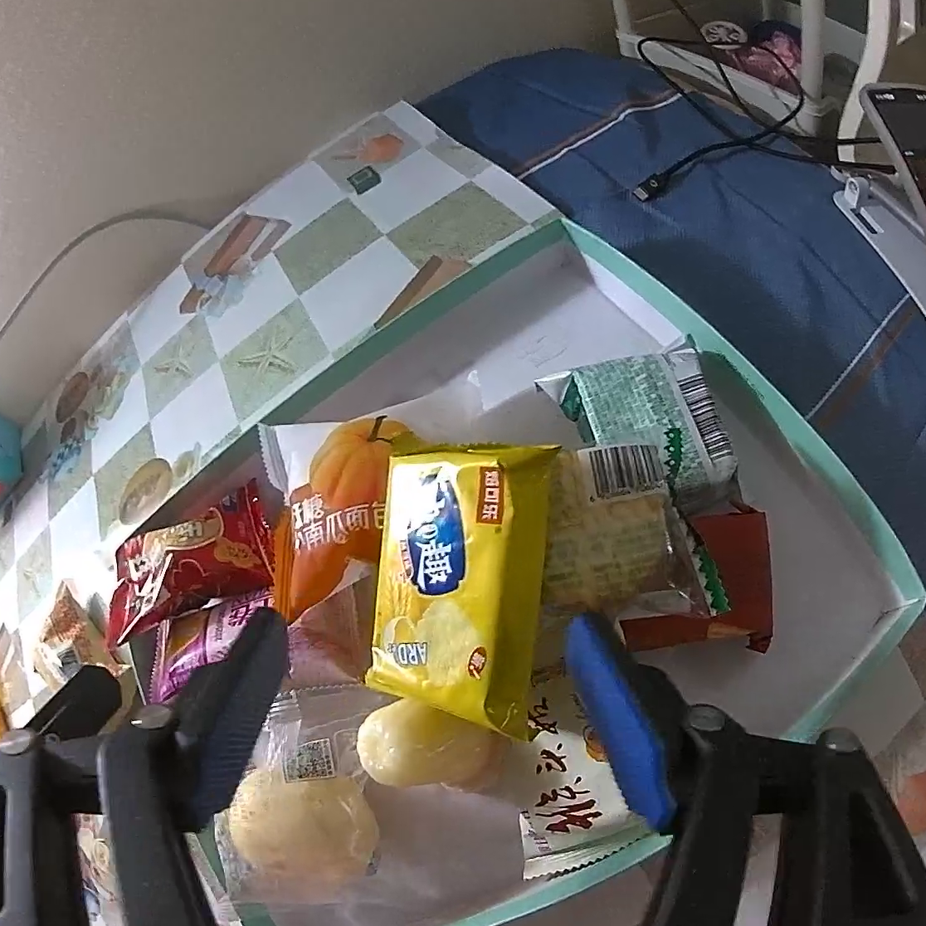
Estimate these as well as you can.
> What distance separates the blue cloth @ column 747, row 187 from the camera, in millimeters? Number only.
222
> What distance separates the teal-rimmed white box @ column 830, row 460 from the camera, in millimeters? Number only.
141
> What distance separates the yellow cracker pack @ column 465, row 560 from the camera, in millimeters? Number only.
136
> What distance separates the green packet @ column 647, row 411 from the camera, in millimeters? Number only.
171
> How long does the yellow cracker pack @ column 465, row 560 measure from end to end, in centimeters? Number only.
7.6
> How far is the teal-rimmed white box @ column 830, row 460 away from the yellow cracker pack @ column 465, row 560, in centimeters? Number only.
13.9
